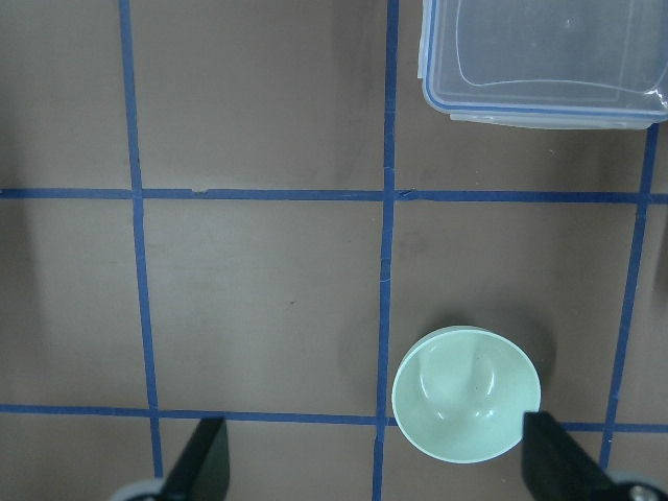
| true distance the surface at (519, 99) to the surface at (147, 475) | 54 cm |
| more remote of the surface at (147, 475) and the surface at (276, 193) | The surface at (147, 475) |
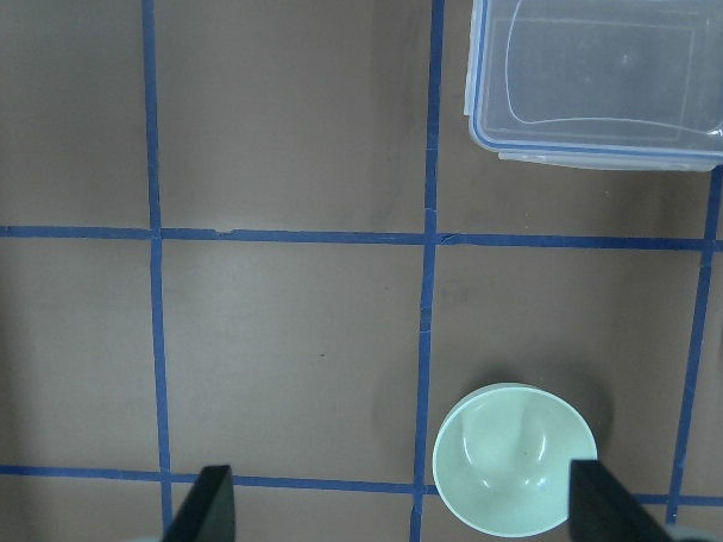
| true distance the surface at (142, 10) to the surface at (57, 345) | 31 cm |
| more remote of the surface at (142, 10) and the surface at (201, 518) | The surface at (142, 10) |
